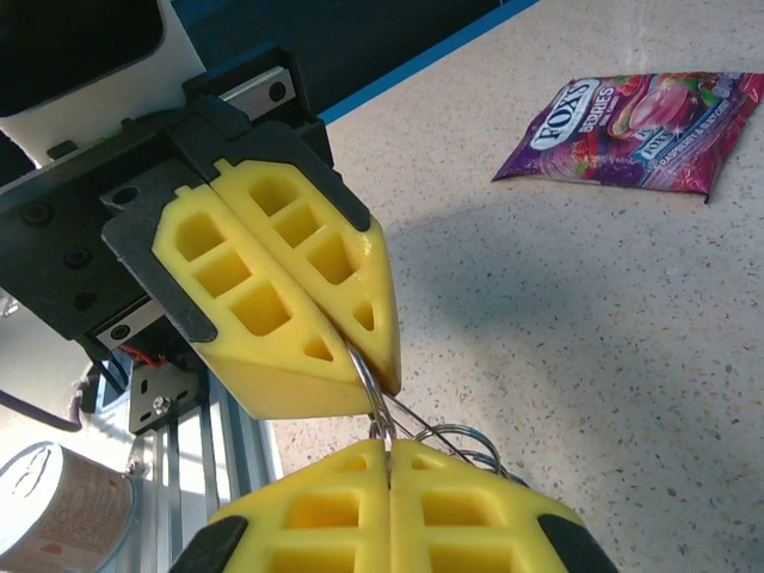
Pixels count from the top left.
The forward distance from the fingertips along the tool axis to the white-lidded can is 5.0 inches.
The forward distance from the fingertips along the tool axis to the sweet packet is 11.0 inches.
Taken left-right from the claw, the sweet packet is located 7.7 inches right.
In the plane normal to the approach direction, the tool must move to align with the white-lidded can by 7.8 inches left and 6.7 inches down.
